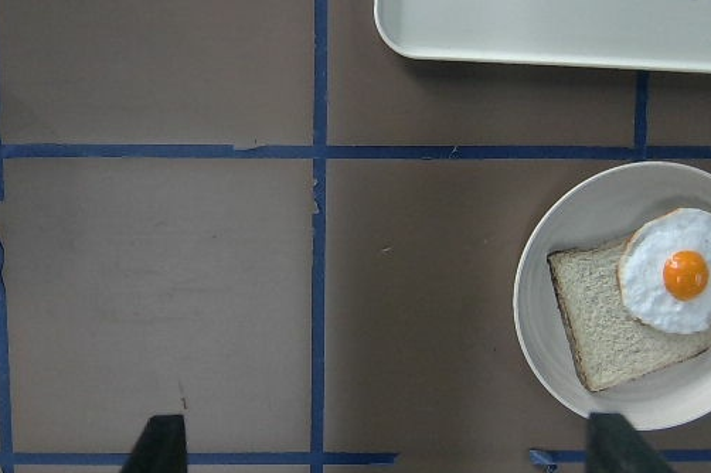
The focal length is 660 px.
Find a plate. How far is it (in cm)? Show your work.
Pixel: (613, 203)
Opposite edges: (646, 162), (646, 429)
Span in pixels = 429 - 162 = 267 px
True span ≈ 19.9 cm
Depth = focal length · true span / span in pixels = 660 · 19.9 / 267 = 49.2 cm
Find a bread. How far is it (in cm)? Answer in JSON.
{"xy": [616, 349], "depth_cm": 48.7}
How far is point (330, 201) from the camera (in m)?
0.494
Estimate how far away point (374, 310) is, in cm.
50.1
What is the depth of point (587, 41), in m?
0.485
